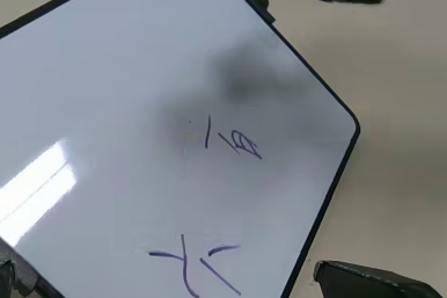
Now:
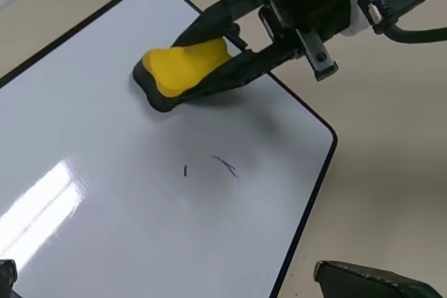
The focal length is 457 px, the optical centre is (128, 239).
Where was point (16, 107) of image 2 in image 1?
[29, 57]
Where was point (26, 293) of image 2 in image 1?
[30, 258]
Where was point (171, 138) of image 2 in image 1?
[190, 110]
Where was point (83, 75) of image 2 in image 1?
[102, 33]
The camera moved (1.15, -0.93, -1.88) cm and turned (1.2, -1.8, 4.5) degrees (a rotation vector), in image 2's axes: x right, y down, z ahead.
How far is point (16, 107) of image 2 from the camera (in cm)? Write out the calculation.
Same point in image 1: (29, 57)
Lens distortion: small
Without the rotation = (29, 57) rotated by (-1.2, 1.8, -4.5) degrees = (31, 77)
Shift in y = 77 - 107 = -30 px
Pixels from centre = 77 - 239 = -162 px
Depth = (focal length * move down - pixels from centre * move ahead) / shift = (457 * (-0.93) - (-162) * (-1.88)) / (-30) = (-425.01 - 304.56) / (-30) = -729.57 / (-30) = 24.3 cm
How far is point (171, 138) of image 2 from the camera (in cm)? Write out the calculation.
Same point in image 1: (190, 110)
Lens distortion: small
Without the rotation = (190, 110) rotated by (-1.2, 1.8, -4.5) degrees = (194, 115)
Shift in x = 194 - 171 = 23 px
Pixels from centre = 194 - 128 = 66 px
Depth = (focal length * move right - pixels from centre * move ahead) / shift = (457 * 1.15 - 66 * (-1.88)) / 23 = (525.55 - (-124.08)) / 23 = 649.63 / 23 = 28.2 cm
